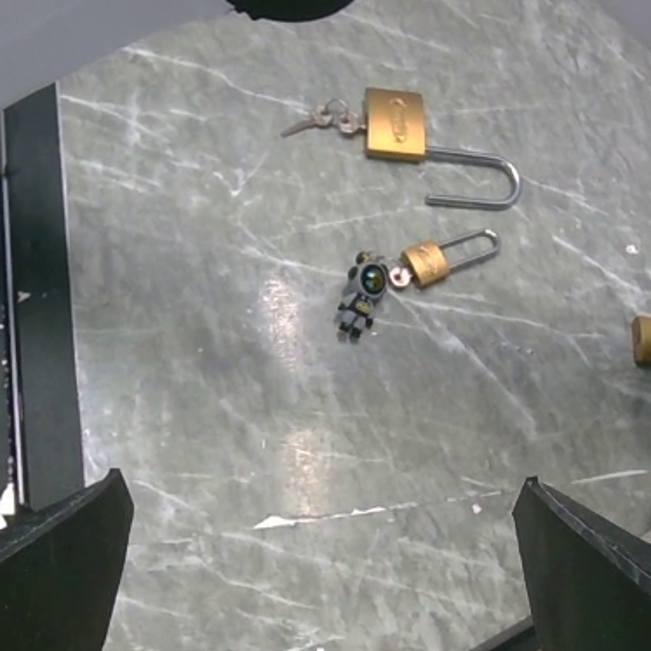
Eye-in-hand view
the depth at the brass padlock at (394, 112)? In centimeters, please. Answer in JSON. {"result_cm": 53.0}
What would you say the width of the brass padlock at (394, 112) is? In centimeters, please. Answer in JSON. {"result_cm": 4.7}
